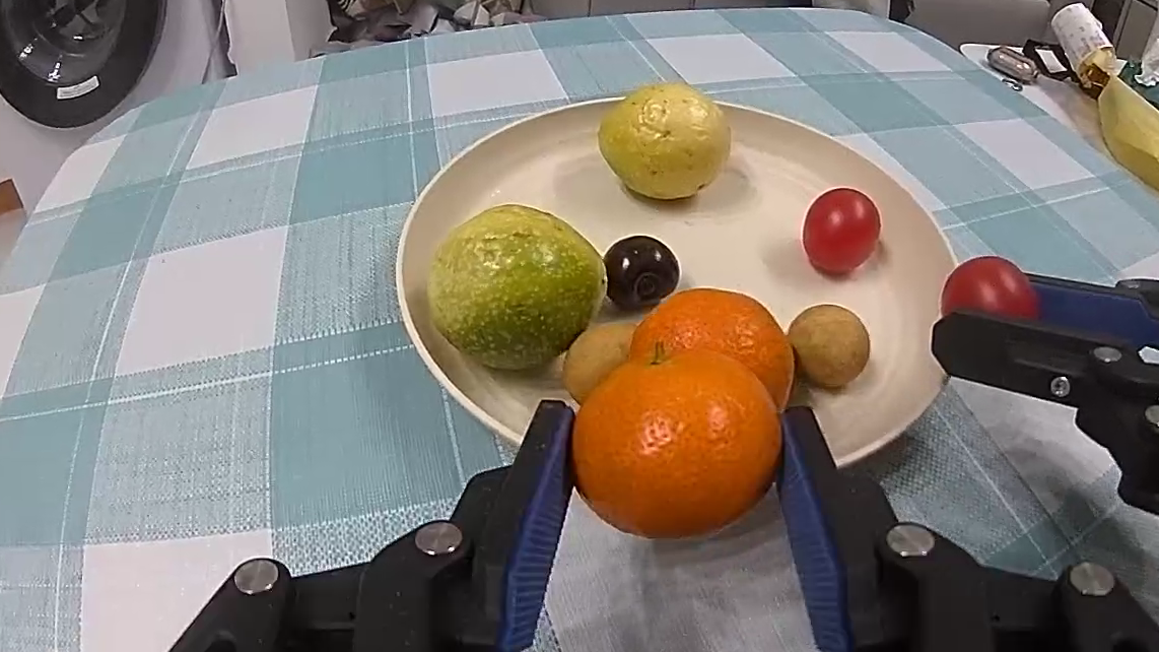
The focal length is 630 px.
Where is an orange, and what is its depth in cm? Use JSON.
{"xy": [677, 444], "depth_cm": 10.0}
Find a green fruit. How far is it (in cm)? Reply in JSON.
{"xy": [514, 283], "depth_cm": 16.1}
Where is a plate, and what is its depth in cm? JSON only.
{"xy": [733, 238], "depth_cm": 24.9}
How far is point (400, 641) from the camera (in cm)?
5.7
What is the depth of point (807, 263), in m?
0.241
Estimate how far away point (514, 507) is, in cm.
8.6
